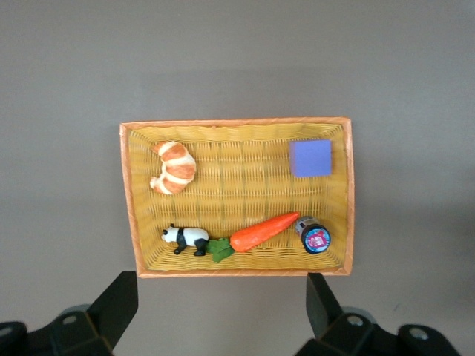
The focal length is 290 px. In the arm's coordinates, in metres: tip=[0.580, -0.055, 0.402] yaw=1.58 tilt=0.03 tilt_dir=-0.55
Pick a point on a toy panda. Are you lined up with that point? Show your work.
Toy panda: at (185, 236)
Where the gripper would land: (238, 188)
Offset right in the picture ≈ -0.104 m
Offset up in the picture ≈ -0.088 m
Picture right, in the arm's axes = (cos(yaw), sin(yaw)) = (cos(1.58), sin(1.58)) = (-0.009, 1.000)
Picture up, in the arm's axes = (-sin(yaw), cos(yaw)) = (-1.000, -0.009)
Move = offset right × picture right + offset up × picture up = -0.104 × (-0.009, 1.000) + (-0.088) × (-1.000, -0.009) = (0.089, -0.103) m
New position = tip + move = (0.580, -0.055) + (0.089, -0.103) = (0.669, -0.158) m
Length of the move = √(0.089² + (-0.103)²) = 0.136 m
Lined up (within 0.02 m)? 0.136 ≥ 0.02, so no
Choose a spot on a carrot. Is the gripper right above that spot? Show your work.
Carrot: at (248, 237)
Where the gripper would land: (238, 188)
Offset right in the picture ≈ 0.016 m
Offset up in the picture ≈ -0.089 m
Picture right, in the arm's axes = (cos(yaw), sin(yaw)) = (cos(1.58), sin(1.58)) = (-0.009, 1.000)
Picture up, in the arm's axes = (-sin(yaw), cos(yaw)) = (-1.000, -0.009)
Move = offset right × picture right + offset up × picture up = 0.016 × (-0.009, 1.000) + (-0.089) × (-1.000, -0.009) = (0.089, 0.017) m
New position = tip + move = (0.580, -0.055) + (0.089, 0.017) = (0.669, -0.038) m
Length of the move = √(0.089² + 0.017²) = 0.091 m
Lined up (within 0.02 m)? 0.091 ≥ 0.02, so no
